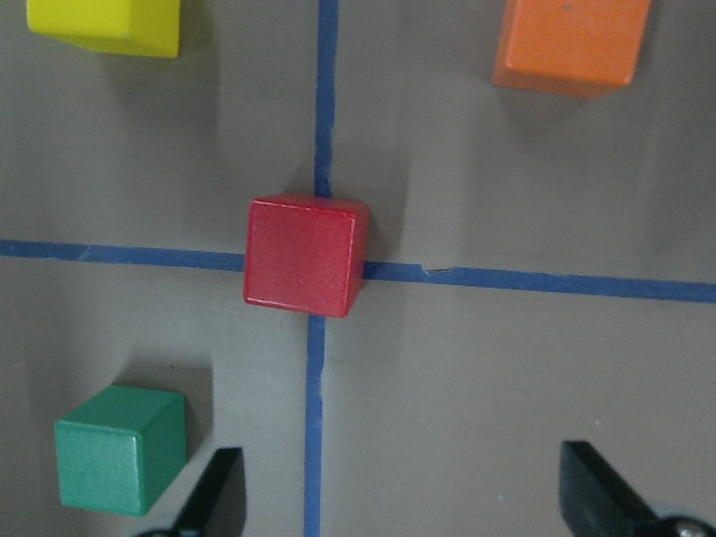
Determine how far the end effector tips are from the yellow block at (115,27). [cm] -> approximately 20.8 centimeters
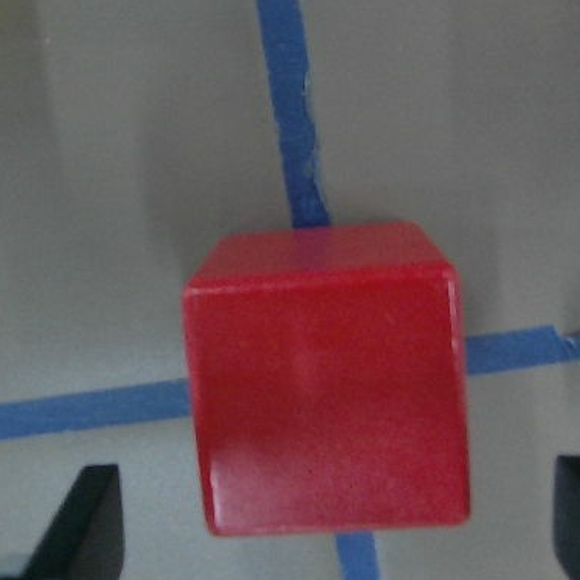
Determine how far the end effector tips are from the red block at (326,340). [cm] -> approximately 5.0 centimeters
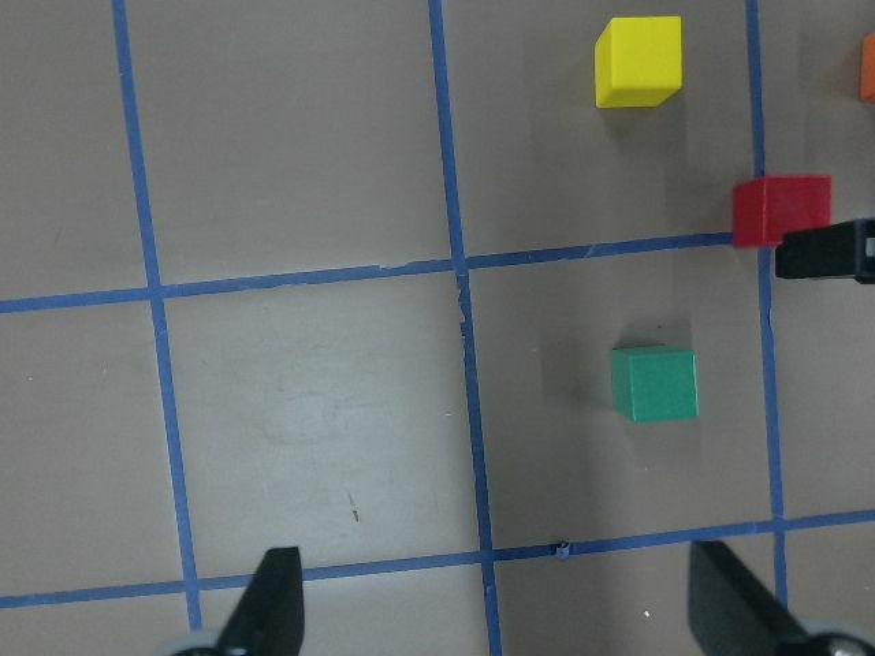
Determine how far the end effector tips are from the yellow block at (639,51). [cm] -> approximately 39.4 centimeters
